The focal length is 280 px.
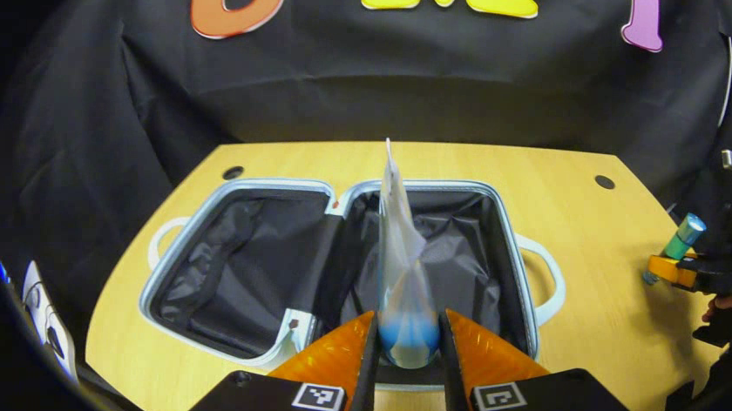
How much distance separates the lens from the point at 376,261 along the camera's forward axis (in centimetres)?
34.6

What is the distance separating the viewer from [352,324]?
126 millimetres

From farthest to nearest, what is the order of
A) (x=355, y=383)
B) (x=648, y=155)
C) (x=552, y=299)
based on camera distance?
1. (x=648, y=155)
2. (x=552, y=299)
3. (x=355, y=383)

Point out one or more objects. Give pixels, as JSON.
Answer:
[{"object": "small light-blue suitcase", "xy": [540, 315]}, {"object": "white-and-blue skin care tube", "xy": [400, 263]}]

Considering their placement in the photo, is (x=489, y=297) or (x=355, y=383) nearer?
(x=355, y=383)

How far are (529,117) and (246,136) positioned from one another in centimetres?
68.4

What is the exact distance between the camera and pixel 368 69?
48.9 cm

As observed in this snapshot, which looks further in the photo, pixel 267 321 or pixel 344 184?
pixel 344 184

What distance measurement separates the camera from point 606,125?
45.4 cm

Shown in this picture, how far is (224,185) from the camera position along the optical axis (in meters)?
0.417

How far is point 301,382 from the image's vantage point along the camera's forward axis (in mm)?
70

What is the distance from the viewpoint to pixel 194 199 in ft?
1.627

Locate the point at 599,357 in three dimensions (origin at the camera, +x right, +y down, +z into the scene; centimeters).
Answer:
(26.4, 21.7, 18.9)

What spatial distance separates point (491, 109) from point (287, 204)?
18.06 inches

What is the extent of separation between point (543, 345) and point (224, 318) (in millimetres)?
357

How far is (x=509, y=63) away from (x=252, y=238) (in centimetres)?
57.4

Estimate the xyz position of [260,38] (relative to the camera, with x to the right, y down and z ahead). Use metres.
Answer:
(-0.247, -0.395, 0.461)

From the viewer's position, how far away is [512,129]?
1.755ft
